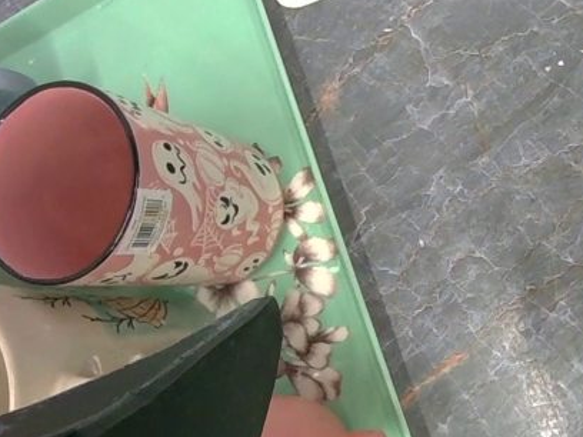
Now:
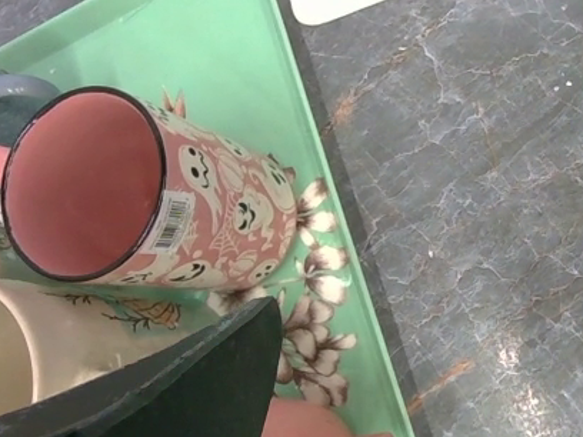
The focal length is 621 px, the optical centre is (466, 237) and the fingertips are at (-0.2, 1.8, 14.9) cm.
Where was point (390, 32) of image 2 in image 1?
[375, 13]
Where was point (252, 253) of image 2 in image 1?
[237, 247]
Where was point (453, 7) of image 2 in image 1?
out of view
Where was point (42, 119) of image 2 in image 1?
[9, 117]
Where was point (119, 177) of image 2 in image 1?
[94, 174]
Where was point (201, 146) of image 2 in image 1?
[178, 140]
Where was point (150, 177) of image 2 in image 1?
[125, 175]
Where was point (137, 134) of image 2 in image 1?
[110, 130]
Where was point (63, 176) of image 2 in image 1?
[36, 175]
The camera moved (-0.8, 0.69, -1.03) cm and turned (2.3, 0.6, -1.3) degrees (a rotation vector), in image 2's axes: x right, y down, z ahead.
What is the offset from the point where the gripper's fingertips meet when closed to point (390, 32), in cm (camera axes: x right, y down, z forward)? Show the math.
Match in image 1: (375, 13)
Lens distortion: small
Corrected for the turn = (375, 13) rotated by (-2.3, -0.6, 1.3) degrees = (374, 38)
Parallax in x = 374 - 390 = -16 px
Pixels from centre = 374 - 466 = -92 px
Depth = (focal length × move right - pixels from centre × move ahead) / parallax = (621 × (-0.8) - (-92) × (-1.03)) / (-16) = (-496.8 - 94.76) / (-16) = -591.56 / (-16) = 37.0 cm
Right of the camera = (x - centre x) × depth / focal length = (390 - 466) × 37.0 / 621 = -4.5 cm
Down from the camera = (y - centre y) × depth / focal length = (32 - 237) × 37.0 / 621 = -12.2 cm
Offset = (right, down, depth) - fingertips = (-4.5, -12.2, 37.0) - (-0.2, 1.8, 14.9) = (-4.3, -14.0, 22.1) cm
Is that point where the fingertips would close? no
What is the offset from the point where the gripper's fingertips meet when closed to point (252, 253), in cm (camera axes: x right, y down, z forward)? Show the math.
Match in image 1: (237, 247)
Lens distortion: small
Corrected for the turn = (237, 247) rotated by (-2.3, -0.6, 1.3) degrees = (229, 267)
Parallax in x = 229 - 252 = -23 px
Pixels from centre = 229 - 466 = -237 px
Depth = (focal length × move right - pixels from centre × move ahead) / parallax = (621 × (-0.8) - (-237) × (-1.03)) / (-23) = (-496.8 - 244.11) / (-23) = -740.91 / (-23) = 32.2 cm
Right of the camera = (x - centre x) × depth / focal length = (252 - 466) × 32.2 / 621 = -11.1 cm
Down from the camera = (y - centre y) × depth / focal length = (253 - 237) × 32.2 / 621 = 0.8 cm
Offset = (right, down, depth) - fingertips = (-11.1, 0.8, 32.2) - (-0.2, 1.8, 14.9) = (-10.9, -1.0, 17.3) cm
Is that point where the fingertips would close? no
